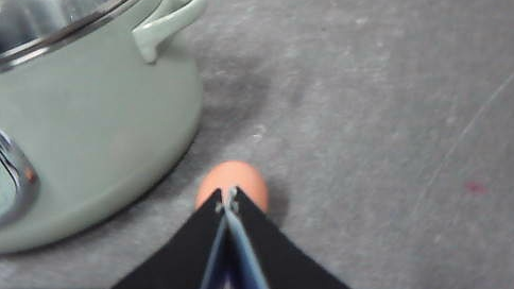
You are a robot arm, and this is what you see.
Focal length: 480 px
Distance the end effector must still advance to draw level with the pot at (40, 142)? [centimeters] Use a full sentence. In the pointing direction, the distance still to close between the jaws and the pot at (40, 142) is 13.6 cm.
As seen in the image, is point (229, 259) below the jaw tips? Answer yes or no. Yes.
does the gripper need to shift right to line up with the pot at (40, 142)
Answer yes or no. No
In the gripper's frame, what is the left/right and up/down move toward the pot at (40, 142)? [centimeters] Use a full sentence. To line the gripper up with the pot at (40, 142) in its own frame, it should move 10.8 cm to the left and 4.7 cm down.
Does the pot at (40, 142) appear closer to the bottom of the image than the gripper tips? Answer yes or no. No.
